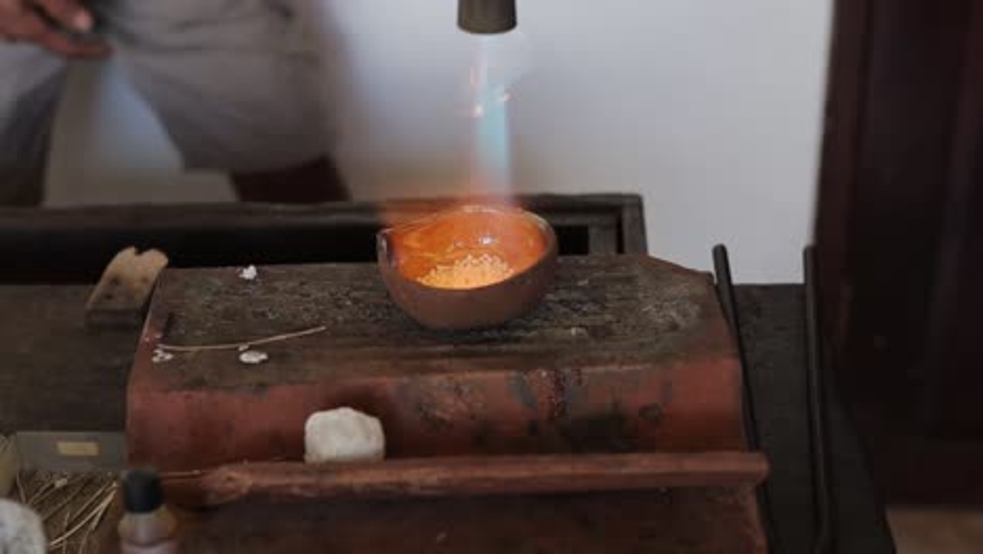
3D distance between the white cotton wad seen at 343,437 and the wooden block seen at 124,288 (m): 0.35
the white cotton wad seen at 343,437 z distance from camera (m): 1.33
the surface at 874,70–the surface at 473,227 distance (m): 0.75
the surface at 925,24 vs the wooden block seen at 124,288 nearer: wooden block seen at 124,288
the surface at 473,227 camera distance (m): 1.46
